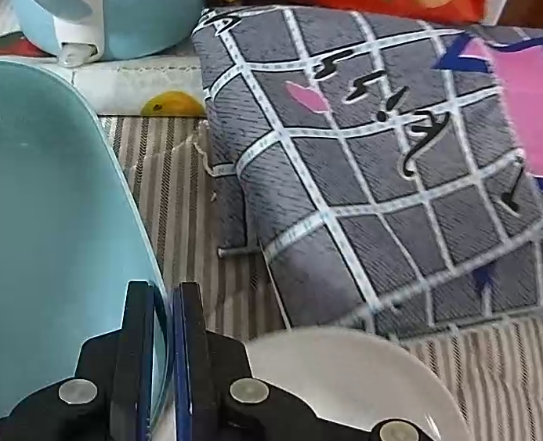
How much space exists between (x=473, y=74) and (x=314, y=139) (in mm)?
113

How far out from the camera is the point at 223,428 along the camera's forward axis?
76 millimetres

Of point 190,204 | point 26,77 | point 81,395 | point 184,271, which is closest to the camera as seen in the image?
point 81,395

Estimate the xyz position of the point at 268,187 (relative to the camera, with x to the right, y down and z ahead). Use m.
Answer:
(-0.001, -0.014, 0.210)

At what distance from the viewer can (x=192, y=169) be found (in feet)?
0.904

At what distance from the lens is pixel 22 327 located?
139 mm

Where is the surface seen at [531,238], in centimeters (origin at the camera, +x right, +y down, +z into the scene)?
(15.5, 1.4, 25.5)

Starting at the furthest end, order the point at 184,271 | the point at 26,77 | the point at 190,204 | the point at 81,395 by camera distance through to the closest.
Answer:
1. the point at 190,204
2. the point at 184,271
3. the point at 26,77
4. the point at 81,395

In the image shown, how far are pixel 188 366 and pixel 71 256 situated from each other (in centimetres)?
8.0

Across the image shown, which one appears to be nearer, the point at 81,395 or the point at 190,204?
the point at 81,395

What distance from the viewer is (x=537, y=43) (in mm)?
294

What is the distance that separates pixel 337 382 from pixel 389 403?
2.4 centimetres

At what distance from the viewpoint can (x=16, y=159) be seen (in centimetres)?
14.7

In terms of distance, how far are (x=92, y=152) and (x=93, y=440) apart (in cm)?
9.8

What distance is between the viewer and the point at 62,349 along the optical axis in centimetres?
14.0

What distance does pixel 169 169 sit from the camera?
0.273 meters

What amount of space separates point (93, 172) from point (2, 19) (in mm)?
280

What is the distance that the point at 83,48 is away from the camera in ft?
0.881

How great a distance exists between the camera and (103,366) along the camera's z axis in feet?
0.276

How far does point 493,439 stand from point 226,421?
0.214m

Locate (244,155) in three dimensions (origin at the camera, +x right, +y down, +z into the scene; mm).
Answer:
(-12, -30, 219)

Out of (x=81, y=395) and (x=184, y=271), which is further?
(x=184, y=271)

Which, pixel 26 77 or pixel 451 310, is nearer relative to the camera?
pixel 26 77
